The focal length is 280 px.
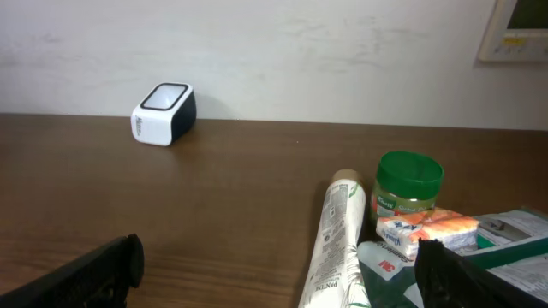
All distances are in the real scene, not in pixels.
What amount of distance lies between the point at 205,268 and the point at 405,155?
25.5 cm

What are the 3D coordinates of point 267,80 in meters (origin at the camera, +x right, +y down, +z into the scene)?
(-0.008, -0.154, 0.594)

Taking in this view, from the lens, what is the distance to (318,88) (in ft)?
1.95

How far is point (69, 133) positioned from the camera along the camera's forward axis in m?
0.59

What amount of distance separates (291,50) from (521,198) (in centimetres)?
45.0

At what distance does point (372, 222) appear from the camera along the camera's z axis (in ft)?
1.10

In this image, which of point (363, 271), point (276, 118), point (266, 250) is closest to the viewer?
point (363, 271)

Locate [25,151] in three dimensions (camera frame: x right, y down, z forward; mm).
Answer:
(-463, -2, 517)

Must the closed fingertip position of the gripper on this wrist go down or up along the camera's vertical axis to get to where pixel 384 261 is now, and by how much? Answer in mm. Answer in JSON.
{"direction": "down", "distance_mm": 61}

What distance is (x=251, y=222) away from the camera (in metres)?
0.35

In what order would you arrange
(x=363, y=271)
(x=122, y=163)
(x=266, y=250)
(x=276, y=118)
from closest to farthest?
(x=363, y=271) < (x=266, y=250) < (x=122, y=163) < (x=276, y=118)

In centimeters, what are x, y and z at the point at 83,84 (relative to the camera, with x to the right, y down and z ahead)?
(-43.4, -15.9, 63.6)

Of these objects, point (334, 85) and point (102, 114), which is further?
point (102, 114)

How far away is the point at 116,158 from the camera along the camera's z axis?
1.616 ft

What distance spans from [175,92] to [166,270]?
373 millimetres

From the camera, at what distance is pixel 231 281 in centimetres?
27.6

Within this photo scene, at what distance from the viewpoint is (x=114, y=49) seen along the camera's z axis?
0.59m

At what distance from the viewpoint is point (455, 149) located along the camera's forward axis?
516mm

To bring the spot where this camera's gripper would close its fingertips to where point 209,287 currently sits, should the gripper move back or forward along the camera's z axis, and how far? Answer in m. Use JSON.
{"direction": "forward", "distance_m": 0.176}

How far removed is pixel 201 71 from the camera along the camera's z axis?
0.60 meters

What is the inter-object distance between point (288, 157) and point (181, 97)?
0.25 m

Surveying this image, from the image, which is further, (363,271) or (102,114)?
(102,114)

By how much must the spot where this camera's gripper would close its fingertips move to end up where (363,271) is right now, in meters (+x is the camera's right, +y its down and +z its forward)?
(0.080, 0.069, 0.146)

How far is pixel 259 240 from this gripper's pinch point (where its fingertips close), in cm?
23.8

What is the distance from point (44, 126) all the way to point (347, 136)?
67.1cm

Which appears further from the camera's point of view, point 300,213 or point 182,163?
point 182,163

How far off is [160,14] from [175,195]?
0.38 metres
